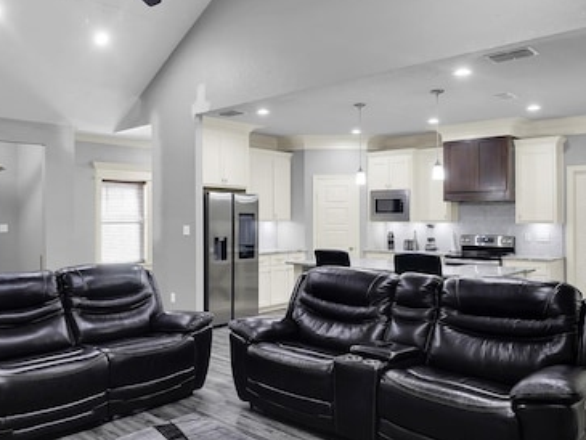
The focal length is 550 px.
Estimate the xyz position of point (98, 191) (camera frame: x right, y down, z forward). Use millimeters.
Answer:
(-3008, -437, 8489)

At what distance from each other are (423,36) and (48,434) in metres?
3.92

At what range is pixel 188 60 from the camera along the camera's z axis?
667 cm

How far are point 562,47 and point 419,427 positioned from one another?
3.12 metres

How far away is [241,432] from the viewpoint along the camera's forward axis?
3.59 metres

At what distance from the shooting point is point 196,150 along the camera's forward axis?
6594mm

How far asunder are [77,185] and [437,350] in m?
6.48

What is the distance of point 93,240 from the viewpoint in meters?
8.50

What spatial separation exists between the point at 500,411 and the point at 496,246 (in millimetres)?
5537

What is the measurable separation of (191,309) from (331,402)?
3.56 meters

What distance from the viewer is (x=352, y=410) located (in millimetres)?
3332

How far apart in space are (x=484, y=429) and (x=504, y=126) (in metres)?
5.60

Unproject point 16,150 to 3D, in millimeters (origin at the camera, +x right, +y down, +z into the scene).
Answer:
(-4570, -1157, 9038)

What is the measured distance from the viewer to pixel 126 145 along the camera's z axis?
8.79 m

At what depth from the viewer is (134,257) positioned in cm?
906

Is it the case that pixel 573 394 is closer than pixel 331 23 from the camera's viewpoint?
Yes

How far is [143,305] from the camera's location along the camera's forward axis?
454 cm

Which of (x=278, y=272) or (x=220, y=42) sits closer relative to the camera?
(x=220, y=42)

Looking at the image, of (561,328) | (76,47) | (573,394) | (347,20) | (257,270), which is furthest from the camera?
(257,270)

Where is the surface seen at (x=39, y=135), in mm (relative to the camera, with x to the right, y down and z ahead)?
(-3382, -1124, 7281)

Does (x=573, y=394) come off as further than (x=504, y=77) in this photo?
No

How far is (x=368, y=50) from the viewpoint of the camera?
15.8ft

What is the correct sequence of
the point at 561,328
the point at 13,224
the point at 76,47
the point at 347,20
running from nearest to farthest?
the point at 561,328
the point at 347,20
the point at 76,47
the point at 13,224
